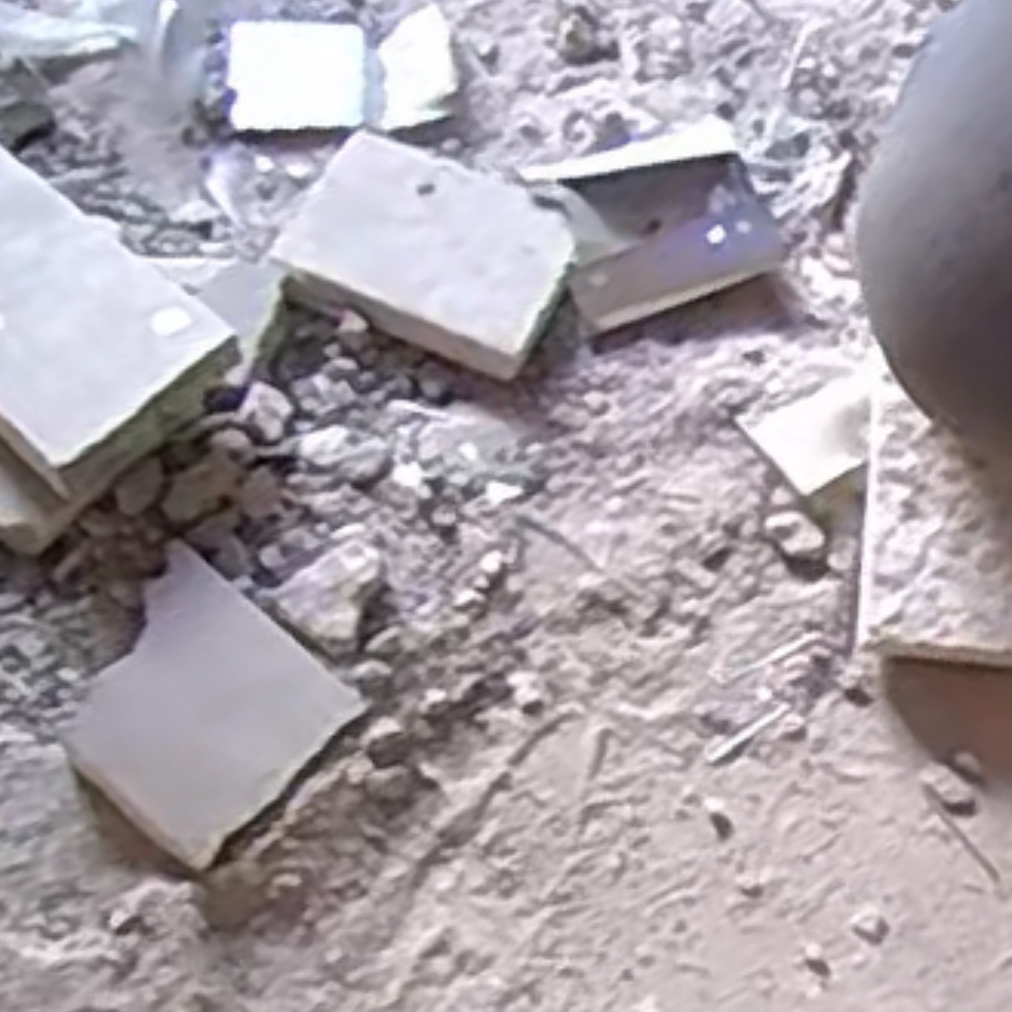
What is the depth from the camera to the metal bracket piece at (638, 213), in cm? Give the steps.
Edge pixels: (572, 301), (779, 223)
Actual size across the line of sight ≈ 8.5 cm
Size in pixels = √((779 − 572)² + (301 − 223)²) = 221 px
Focal length ≈ 1740 px
Distance = focal length × actual size / size in pixels = 1740 × 8.5 / 221 = 66.9 cm
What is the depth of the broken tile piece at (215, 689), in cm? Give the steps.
Edge pixels: (169, 550), (359, 719)
Actual size across the line of sight ≈ 8.2 cm
Size in pixels = √((359 − 169)² + (719 − 550)²) = 254 px
Distance = focal length × actual size / size in pixels = 1740 × 8.2 / 254 = 56.2 cm
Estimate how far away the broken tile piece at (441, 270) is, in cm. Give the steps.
Edge pixels: (306, 191), (554, 309)
Actual size across the line of sight ≈ 10.4 cm
Size in pixels = √((554 − 306)² + (309 − 191)²) = 275 px
Distance = focal length × actual size / size in pixels = 1740 × 10.4 / 275 = 65.8 cm
